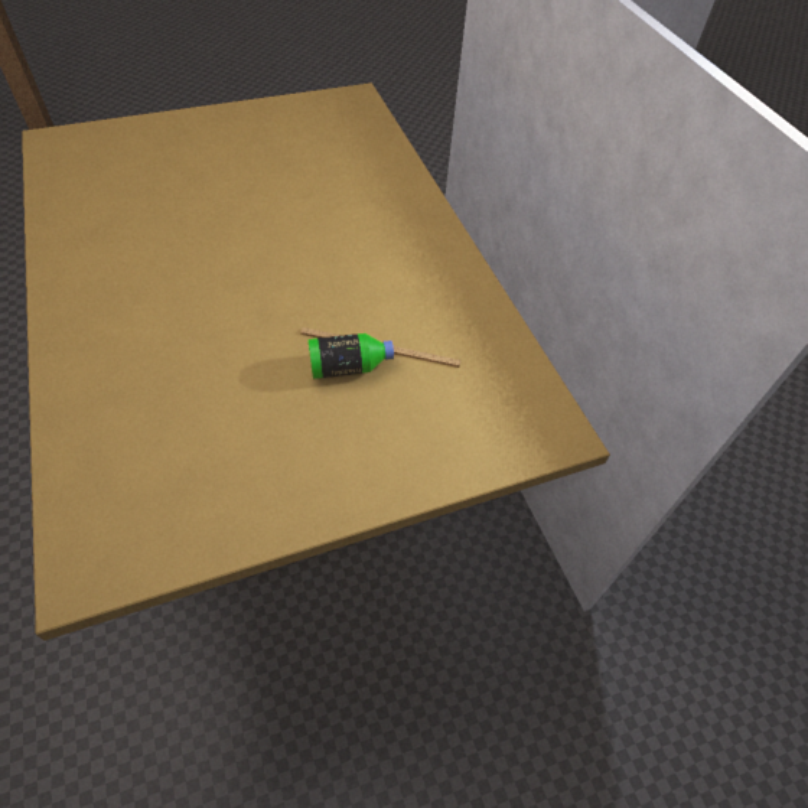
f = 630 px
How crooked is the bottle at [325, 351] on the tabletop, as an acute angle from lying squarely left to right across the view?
11 deg
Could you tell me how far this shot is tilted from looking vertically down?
36 deg
